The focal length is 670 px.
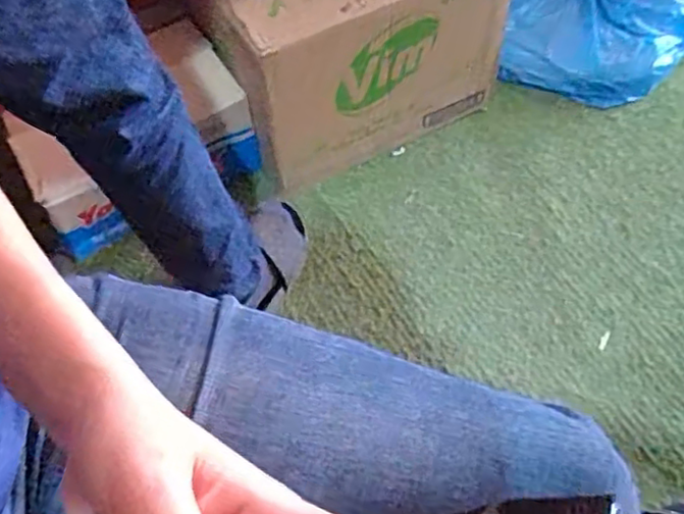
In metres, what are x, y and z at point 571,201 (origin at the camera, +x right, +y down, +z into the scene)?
(0.351, -0.092, 1.077)

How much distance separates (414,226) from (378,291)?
4.95 inches

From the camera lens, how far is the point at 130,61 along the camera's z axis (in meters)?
0.57

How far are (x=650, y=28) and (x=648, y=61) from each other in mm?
62

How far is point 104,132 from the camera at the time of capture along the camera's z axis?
1.877ft

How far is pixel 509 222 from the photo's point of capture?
1067mm

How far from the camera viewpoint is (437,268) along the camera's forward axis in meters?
1.03

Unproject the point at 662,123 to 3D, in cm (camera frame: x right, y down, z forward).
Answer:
(53.5, -23.0, 116.8)

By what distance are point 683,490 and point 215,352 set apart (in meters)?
0.72

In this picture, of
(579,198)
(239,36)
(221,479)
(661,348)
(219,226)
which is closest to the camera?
(221,479)

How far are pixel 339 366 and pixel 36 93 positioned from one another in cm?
33.5

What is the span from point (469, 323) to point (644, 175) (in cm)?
39.7

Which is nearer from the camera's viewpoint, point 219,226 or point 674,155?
point 219,226

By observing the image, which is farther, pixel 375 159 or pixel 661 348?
pixel 375 159

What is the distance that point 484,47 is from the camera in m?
1.06

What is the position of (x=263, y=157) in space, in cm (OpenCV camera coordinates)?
(-12.6, -15.9, 104.5)

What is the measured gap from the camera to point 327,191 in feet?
3.55

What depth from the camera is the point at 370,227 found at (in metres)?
1.06

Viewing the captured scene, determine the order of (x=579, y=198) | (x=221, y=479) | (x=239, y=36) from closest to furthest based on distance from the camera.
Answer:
1. (x=221, y=479)
2. (x=239, y=36)
3. (x=579, y=198)

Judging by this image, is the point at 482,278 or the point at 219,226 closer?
the point at 219,226

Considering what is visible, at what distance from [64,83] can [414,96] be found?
0.65 metres

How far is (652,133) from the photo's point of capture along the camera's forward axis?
3.811ft

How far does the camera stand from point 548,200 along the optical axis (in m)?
1.08
